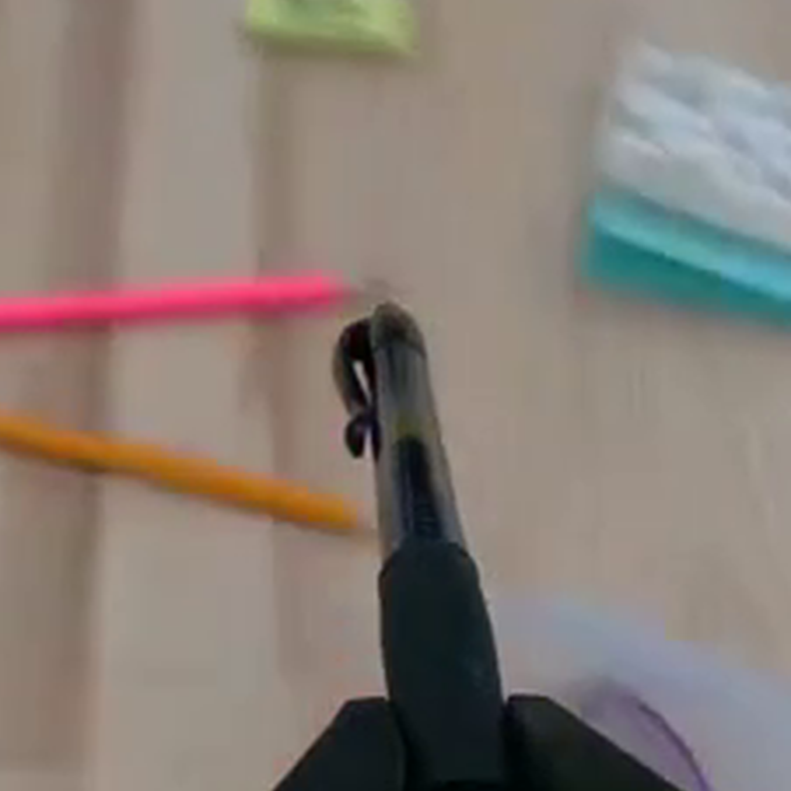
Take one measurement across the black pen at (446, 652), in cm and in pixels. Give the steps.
Physical span ≈ 1.0 cm
Opposite edges: (385, 662), (493, 646)
Span in the image = sqrt((493 - 385)^2 + (662 - 646)^2) = 109 px
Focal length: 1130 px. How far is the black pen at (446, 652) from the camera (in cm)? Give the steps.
Distance = focal length * physical span / span in the image = 1130 * 1.0 / 109 = 10.4 cm
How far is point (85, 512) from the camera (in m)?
0.287
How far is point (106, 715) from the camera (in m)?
0.267
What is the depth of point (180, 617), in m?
0.276
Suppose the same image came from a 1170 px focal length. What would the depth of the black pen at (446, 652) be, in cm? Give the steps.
Distance = focal length * physical span / span in the image = 1170 * 1.0 / 109 = 10.7 cm
